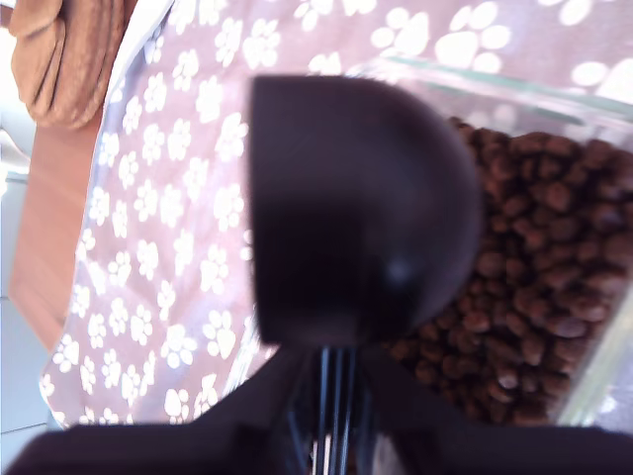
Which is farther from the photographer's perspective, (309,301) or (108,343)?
(108,343)

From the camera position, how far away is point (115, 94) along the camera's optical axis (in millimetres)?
380

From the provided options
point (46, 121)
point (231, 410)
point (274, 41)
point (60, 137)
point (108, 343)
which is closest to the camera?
point (231, 410)

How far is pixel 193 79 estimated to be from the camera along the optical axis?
32.5 cm

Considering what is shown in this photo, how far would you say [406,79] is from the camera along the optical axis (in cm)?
20.9

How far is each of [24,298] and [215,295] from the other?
1.199 feet

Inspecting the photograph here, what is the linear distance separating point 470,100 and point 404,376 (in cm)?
13.7

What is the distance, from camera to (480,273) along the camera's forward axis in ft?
0.495

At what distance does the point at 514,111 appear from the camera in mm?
178

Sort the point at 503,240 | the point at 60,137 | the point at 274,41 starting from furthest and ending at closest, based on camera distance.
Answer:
the point at 60,137, the point at 274,41, the point at 503,240

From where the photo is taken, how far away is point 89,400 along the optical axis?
40.4 cm

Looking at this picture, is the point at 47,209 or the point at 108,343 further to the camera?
the point at 47,209

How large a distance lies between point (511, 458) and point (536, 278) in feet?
0.311

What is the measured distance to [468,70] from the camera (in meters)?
0.192

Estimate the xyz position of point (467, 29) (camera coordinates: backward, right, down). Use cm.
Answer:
(-19.4, 6.2, -9.1)

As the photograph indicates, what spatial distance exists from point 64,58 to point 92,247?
172 millimetres

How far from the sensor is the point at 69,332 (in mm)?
436

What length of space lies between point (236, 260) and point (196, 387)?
0.307 feet

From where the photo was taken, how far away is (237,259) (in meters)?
0.284

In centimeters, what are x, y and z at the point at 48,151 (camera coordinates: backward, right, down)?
(-50.4, -30.7, -9.9)

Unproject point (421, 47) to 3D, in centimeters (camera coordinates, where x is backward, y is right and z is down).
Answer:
(-20.7, 4.5, -8.9)

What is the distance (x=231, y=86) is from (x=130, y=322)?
0.674ft

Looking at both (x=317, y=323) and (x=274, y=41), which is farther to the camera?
(x=274, y=41)
